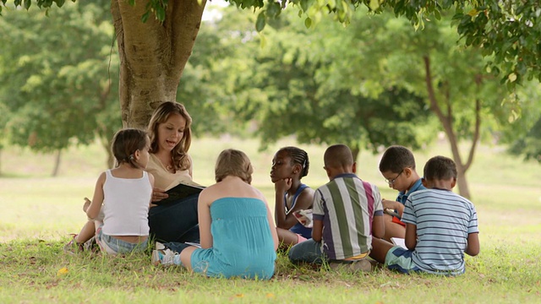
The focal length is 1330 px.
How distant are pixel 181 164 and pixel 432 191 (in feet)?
10.2

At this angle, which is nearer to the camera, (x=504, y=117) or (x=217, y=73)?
(x=504, y=117)

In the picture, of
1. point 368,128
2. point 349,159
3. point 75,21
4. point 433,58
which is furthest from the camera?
point 368,128

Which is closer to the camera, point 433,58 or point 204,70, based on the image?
point 433,58

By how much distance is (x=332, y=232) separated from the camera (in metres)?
11.5

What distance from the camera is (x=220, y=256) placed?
10969 millimetres

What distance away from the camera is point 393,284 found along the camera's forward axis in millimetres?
10937

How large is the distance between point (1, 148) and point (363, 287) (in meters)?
69.3

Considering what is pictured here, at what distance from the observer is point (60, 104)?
153ft

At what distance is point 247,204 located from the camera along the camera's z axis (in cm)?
1095

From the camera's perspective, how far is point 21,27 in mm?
46000

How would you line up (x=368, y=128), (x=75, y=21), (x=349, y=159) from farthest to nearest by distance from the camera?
(x=368, y=128) > (x=75, y=21) > (x=349, y=159)

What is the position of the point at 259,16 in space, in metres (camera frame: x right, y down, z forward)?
(-0.06, -0.82, 7.98)

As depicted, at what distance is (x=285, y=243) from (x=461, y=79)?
23697mm

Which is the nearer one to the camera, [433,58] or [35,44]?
[433,58]

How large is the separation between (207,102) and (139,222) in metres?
34.9

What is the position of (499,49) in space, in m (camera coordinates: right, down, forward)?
(2.20, -0.99, 12.74)

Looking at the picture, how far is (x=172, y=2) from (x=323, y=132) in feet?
134

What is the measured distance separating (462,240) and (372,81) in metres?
28.8

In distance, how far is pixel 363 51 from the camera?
125 ft

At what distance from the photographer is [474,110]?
40.6 metres

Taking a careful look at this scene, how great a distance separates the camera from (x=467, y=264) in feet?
44.8

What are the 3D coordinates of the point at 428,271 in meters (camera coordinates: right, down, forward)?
(1.40, 1.06, 11.76)
